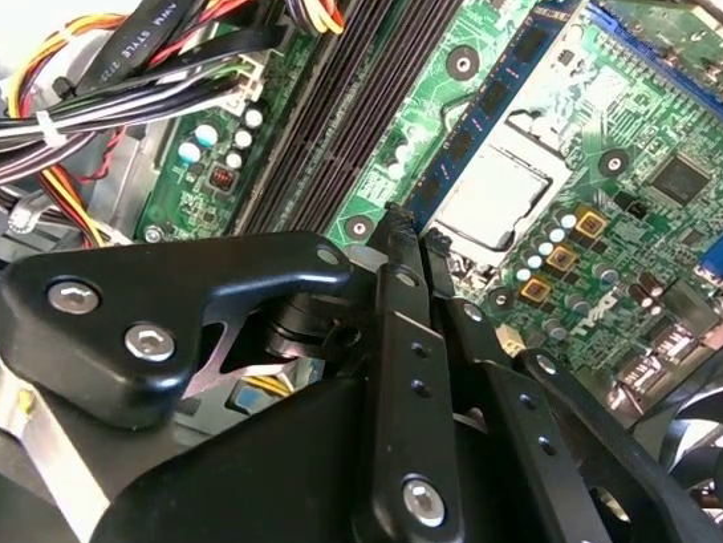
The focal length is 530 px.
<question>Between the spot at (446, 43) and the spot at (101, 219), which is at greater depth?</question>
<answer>The spot at (101, 219) is farther.</answer>
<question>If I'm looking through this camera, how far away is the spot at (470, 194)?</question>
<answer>About 21 centimeters.</answer>
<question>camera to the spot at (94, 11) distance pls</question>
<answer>Depth: 19 centimeters.</answer>
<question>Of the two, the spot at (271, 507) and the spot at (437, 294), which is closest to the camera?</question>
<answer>The spot at (271, 507) sits closer.</answer>
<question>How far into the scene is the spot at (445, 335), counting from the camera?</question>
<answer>It's roughly 12 centimeters from the lens.</answer>
